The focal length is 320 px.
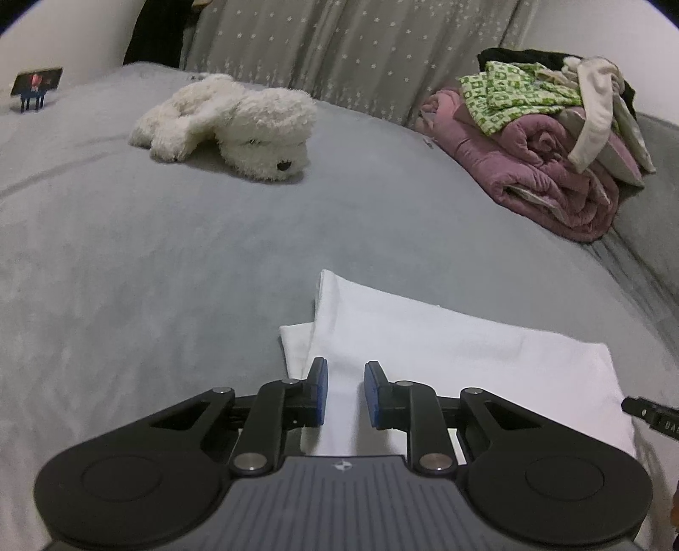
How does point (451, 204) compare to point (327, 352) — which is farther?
point (451, 204)

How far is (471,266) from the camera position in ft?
1.232

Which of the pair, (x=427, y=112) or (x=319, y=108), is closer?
(x=319, y=108)

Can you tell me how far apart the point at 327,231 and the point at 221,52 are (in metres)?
2.215

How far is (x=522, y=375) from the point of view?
8.84 inches

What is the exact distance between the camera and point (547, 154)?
0.686 m

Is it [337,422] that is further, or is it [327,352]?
[327,352]

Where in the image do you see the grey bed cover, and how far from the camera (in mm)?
[149, 263], 199 mm

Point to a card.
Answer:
(36, 87)

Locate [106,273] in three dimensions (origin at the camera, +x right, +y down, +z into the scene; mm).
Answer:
(-165, -14, 176)

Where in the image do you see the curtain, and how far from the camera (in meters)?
(340, 47), 1.634 meters

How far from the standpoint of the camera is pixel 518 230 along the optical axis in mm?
608

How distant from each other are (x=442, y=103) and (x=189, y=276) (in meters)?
1.884

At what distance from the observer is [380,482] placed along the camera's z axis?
5.4 cm

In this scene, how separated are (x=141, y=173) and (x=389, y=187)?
0.373m

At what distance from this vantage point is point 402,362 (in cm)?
18.7

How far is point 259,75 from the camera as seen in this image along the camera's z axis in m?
1.743

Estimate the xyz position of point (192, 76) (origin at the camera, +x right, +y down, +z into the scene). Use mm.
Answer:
(-605, -879, 942)

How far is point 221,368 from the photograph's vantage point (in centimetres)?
16.3

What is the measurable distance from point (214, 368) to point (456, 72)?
2.445 metres
